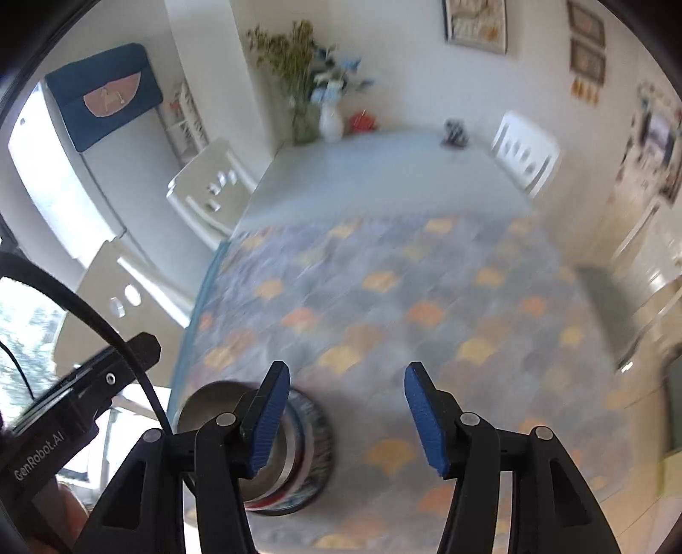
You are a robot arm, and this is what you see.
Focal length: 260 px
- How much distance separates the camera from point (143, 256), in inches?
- 33.3 inches
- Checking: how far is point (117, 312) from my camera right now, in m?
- 0.432 meters
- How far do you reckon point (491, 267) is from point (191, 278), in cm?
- 129.9 centimeters
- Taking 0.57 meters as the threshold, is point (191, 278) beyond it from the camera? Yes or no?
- yes
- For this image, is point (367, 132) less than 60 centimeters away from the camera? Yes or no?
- no
